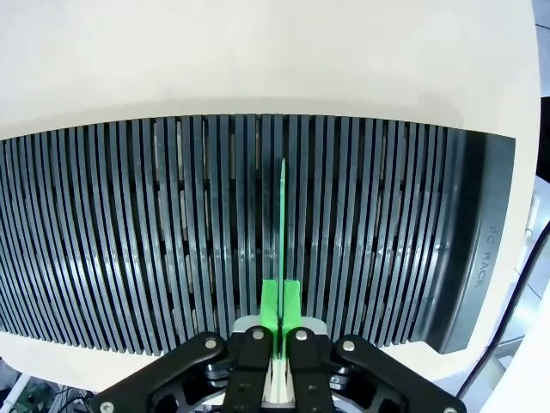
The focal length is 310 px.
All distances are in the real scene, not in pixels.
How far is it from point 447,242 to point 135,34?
0.271 meters

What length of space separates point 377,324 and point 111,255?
207mm

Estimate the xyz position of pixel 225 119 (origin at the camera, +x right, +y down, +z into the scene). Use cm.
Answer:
(-2.9, -5.6, 17.4)

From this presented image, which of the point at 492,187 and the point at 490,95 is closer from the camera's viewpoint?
the point at 492,187

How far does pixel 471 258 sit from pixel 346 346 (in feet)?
0.474

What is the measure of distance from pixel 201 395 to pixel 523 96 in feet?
1.085

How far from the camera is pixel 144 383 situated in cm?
8.2

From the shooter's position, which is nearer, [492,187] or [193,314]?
[492,187]

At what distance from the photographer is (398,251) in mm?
205

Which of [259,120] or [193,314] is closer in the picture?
[259,120]

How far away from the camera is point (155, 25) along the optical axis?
17.0 centimetres

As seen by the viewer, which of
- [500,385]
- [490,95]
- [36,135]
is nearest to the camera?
[36,135]

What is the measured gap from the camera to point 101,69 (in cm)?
17.5

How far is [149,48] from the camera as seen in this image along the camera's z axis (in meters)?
0.175

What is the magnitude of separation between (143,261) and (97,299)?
5.5cm

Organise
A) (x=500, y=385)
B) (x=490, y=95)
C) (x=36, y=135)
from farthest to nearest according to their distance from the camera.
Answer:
(x=500, y=385) → (x=490, y=95) → (x=36, y=135)

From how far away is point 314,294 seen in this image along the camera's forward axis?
21.0cm

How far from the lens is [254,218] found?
192 millimetres

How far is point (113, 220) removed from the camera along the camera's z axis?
0.188 metres

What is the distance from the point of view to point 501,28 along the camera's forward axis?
0.598ft

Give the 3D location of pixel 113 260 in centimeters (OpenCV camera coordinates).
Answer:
(-11.2, 3.1, 19.2)

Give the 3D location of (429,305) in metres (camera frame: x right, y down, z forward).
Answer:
(0.127, 0.075, 0.223)

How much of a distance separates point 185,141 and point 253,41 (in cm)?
8.1
